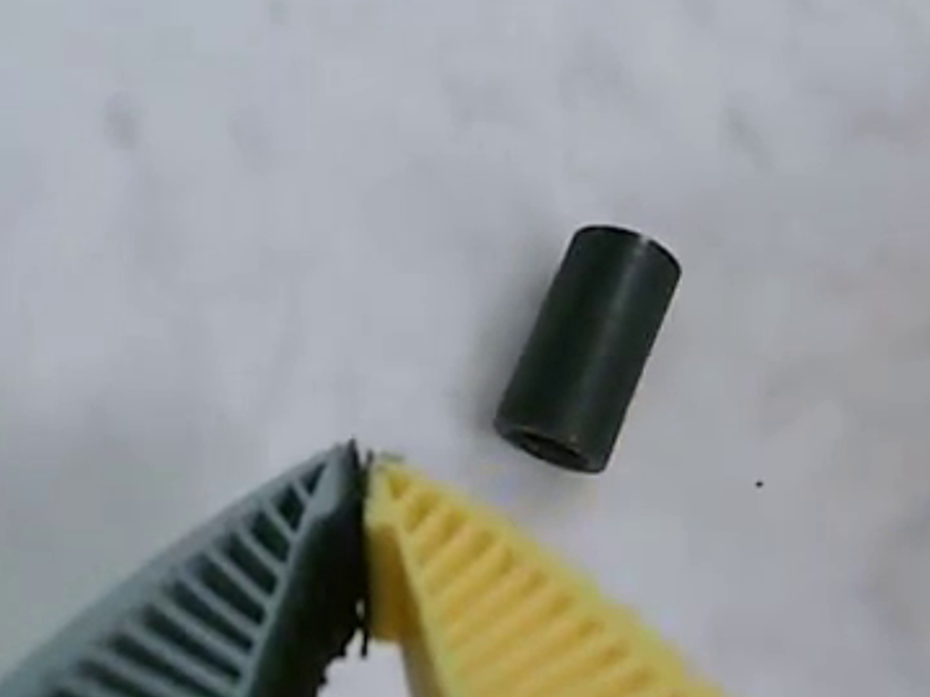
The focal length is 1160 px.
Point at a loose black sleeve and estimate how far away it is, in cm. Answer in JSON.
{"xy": [590, 347], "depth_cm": 15.9}
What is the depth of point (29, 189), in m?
0.188
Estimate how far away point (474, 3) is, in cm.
19.8
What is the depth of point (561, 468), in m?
0.169
